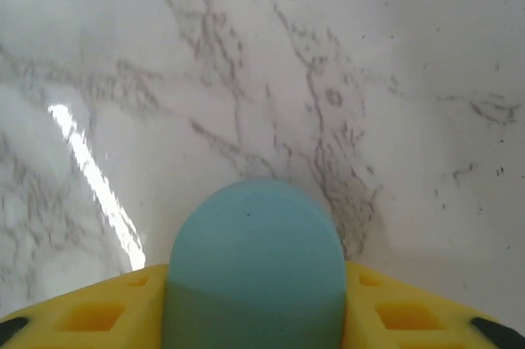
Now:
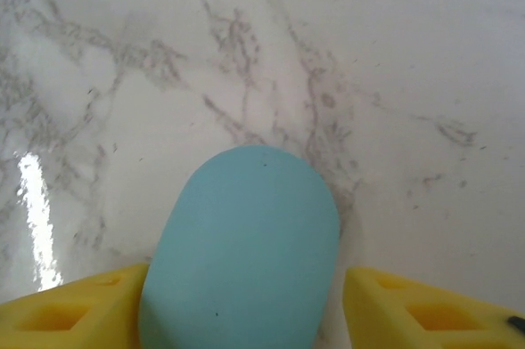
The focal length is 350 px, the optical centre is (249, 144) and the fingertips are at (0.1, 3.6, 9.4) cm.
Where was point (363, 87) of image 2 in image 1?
[375, 71]
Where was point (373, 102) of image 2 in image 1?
[389, 89]
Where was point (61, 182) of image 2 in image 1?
[71, 240]
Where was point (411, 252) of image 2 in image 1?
[439, 255]
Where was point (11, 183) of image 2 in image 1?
[25, 248]
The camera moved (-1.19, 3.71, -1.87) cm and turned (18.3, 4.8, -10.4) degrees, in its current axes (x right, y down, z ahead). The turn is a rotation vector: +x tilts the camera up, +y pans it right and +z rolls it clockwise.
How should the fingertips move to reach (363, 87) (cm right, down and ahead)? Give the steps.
Match in image 1: (375, 71)
Lens distortion: small
Without the rotation = (375, 71) rotated by (-18.3, -4.8, 10.4) degrees = (343, 204)
Parallax in y = 204 − 87 = 117 px
Pixels from centre = 204 − 144 = 60 px
Depth = (focal length × move down − pixels from centre × move ahead) / parallax = (350 × 3.71 − 60 × (-1.87)) / 117 = (1298.5 − (-112.2)) / 117 = 1410.7 / 117 = 12.1 cm
Right of the camera = (x − centre x) × depth / focal length = (363 − 249) × 12.1 / 350 = 3.9 cm
Down from the camera = (y − centre y) × depth / focal length = (87 − 144) × 12.1 / 350 = -2.0 cm
From the fingertips = (right, down, depth) − fingertips = (3.9, -2.0, 12.1) − (0.1, 3.6, 9.4) = (3.8, -5.6, 2.7) cm
Between the fingers? no
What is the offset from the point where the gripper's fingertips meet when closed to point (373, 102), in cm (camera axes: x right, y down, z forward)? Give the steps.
Match in image 1: (389, 89)
Lens distortion: small
Without the rotation = (389, 89) rotated by (-18.3, -4.8, 10.4) degrees = (355, 224)
Parallax in y = 224 − 102 = 122 px
Pixels from centre = 224 − 144 = 80 px
Depth = (focal length × move down − pixels from centre × move ahead) / parallax = (350 × 3.71 − 80 × (-1.87)) / 122 = (1298.5 − (-149.6)) / 122 = 1448.1 / 122 = 11.9 cm
Right of the camera = (x − centre x) × depth / focal length = (373 − 249) × 11.9 / 350 = 4.2 cm
Down from the camera = (y − centre y) × depth / focal length = (102 − 144) × 11.9 / 350 = -1.4 cm
From the fingertips = (right, down, depth) − fingertips = (4.2, -1.4, 11.9) − (0.1, 3.6, 9.4) = (4.1, -5.0, 2.5) cm
Between the fingers? no
